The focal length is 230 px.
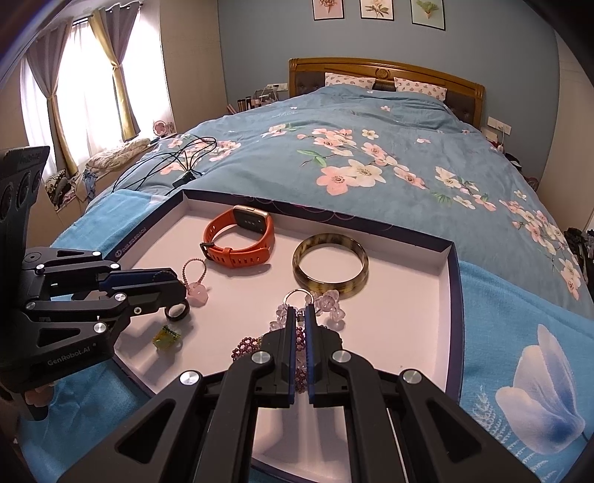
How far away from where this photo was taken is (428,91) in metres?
1.178

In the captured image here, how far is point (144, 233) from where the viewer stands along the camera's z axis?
21.1 cm

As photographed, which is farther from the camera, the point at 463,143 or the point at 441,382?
the point at 463,143

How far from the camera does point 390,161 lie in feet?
1.837

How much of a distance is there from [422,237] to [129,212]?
39.6 centimetres

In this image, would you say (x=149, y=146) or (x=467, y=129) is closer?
(x=467, y=129)

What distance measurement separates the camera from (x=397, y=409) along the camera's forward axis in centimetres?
6.2

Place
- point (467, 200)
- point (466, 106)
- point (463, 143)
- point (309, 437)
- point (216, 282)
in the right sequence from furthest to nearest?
point (466, 106), point (463, 143), point (467, 200), point (216, 282), point (309, 437)

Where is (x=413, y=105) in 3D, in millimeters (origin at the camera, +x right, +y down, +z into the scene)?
(805, -1067, 1188)

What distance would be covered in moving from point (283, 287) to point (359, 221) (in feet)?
0.275

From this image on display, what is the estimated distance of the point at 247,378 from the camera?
0.220 feet

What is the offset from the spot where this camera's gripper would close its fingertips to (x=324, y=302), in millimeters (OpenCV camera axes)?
(17, -5, 27)

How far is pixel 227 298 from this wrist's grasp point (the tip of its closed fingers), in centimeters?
7.1

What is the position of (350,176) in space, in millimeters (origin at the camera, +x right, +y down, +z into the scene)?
(101, -158, 416)

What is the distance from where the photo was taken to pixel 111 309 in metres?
0.089

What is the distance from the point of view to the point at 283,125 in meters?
0.735

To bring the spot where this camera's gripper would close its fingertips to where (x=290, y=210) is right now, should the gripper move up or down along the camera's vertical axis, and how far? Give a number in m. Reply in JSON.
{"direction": "up", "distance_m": 0.080}

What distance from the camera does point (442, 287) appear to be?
6.29 inches

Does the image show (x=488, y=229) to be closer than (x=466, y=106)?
Yes

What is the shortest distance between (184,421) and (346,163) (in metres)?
0.488

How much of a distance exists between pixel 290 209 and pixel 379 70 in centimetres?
204.3

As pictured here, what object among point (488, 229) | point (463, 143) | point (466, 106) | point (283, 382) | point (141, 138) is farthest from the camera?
point (141, 138)

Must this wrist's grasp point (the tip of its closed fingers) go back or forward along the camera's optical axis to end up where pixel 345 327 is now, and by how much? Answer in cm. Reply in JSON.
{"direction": "forward", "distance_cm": 2.0}

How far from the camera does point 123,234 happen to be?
23.6cm

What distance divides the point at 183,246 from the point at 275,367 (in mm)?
185

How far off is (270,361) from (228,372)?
0.016 m

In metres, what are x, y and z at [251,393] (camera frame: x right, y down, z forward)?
(-0.015, 0.043, 0.062)
